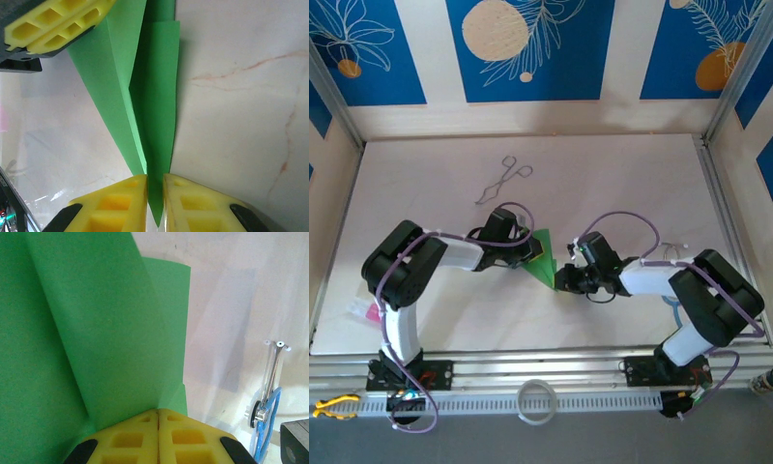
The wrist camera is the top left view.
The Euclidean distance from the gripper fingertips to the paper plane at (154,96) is 4.3 centimetres.
